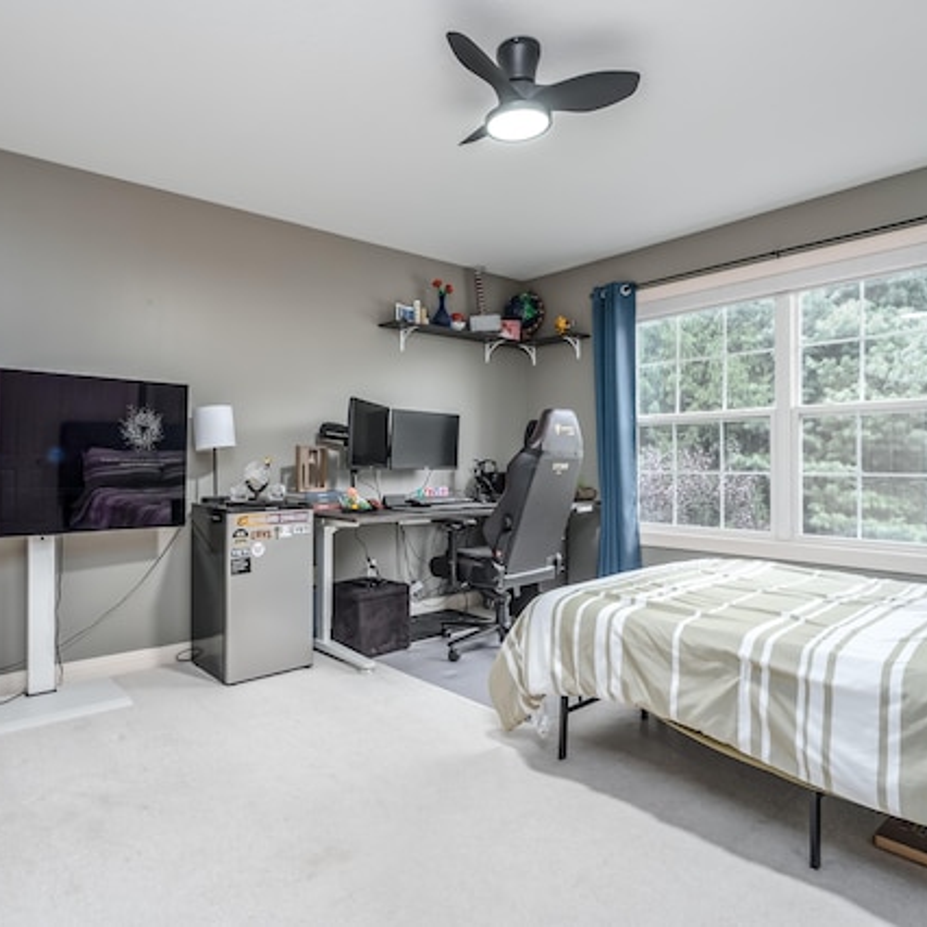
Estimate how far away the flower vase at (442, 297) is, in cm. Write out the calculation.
Edge pixels: (442, 280), (441, 327)
True size ≈ 31.8 cm
Apparent size = sqrt((442 - 441)^2 + (327 - 280)^2) = 47 px
Focal length ≈ 660 px
Depth = focal length * true size / apparent size = 660 * 31.8 / 47 = 446.6 cm
